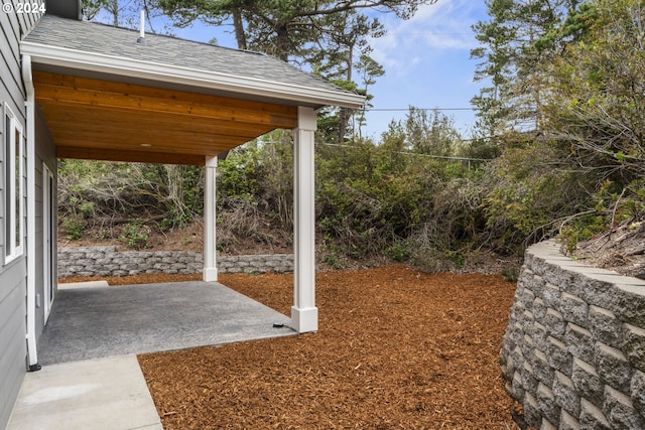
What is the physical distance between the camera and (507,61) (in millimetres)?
13266

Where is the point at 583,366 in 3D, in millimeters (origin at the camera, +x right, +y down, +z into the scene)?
(1249, 725, 2066)

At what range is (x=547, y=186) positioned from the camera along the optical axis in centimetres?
583

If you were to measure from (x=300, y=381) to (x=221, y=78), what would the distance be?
2681mm

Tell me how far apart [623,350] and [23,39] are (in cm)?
422

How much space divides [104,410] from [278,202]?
23.7 ft

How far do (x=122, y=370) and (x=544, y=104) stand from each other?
5562mm

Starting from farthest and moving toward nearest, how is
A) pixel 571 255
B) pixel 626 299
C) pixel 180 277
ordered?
pixel 180 277 > pixel 571 255 > pixel 626 299

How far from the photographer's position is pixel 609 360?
185 centimetres

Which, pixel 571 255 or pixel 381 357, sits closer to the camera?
pixel 571 255

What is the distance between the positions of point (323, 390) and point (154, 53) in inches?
134

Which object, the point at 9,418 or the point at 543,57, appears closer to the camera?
the point at 9,418

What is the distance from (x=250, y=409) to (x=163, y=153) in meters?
5.90

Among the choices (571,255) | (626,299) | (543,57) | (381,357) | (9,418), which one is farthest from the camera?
(543,57)

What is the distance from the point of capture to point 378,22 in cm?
1320

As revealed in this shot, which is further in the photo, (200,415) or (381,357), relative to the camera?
(381,357)

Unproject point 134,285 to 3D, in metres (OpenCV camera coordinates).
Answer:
(-3.18, 1.20, 7.30)

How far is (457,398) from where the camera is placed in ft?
9.80

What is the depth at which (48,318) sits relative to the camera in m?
5.05

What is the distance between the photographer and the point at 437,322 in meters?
4.90

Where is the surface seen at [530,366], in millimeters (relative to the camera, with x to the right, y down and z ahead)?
(1330, 966, 2754)

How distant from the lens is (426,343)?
13.6 ft

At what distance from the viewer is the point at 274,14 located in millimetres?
12148
